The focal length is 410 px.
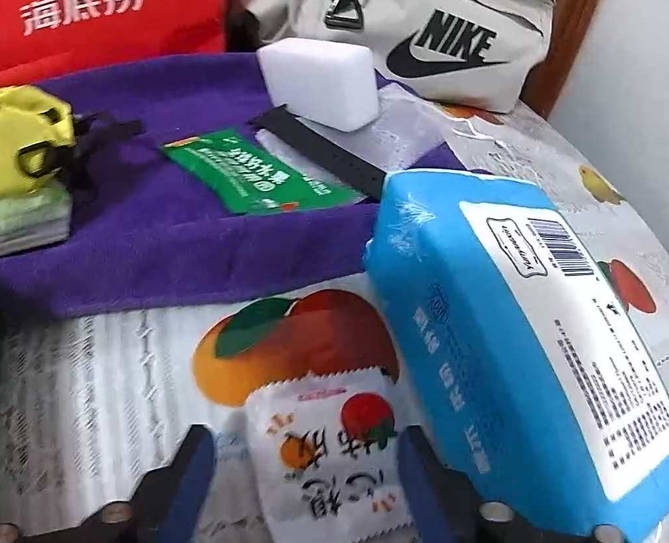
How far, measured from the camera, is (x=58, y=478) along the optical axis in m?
0.103

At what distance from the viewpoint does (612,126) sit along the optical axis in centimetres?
47.6

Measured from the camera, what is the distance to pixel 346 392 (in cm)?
15.1

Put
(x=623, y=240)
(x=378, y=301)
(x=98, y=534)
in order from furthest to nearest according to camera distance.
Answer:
(x=623, y=240) > (x=378, y=301) > (x=98, y=534)

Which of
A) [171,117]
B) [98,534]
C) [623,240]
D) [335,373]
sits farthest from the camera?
[623,240]

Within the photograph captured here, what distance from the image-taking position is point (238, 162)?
0.710 feet

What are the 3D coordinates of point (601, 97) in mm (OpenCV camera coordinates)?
(408, -282, 478)

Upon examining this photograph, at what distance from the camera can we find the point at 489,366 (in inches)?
4.44

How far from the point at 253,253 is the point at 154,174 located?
0.333 feet

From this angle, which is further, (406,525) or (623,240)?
(623,240)

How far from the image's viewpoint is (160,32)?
10.00 inches

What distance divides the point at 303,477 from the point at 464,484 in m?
0.064

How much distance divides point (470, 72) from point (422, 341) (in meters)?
0.325

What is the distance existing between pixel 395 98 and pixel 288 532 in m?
0.250

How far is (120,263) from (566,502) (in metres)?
0.166

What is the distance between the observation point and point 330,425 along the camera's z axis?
14.1 cm

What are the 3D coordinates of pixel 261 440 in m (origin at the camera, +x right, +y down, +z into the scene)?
(-0.025, 0.059, 0.131)

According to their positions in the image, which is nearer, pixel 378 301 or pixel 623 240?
pixel 378 301

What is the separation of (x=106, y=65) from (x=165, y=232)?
8.69 inches

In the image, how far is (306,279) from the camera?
0.177 meters

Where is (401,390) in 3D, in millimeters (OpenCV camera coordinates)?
(28, 48, 157)

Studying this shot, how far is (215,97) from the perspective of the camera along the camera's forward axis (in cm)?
28.0

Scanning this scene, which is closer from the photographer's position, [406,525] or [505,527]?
[505,527]
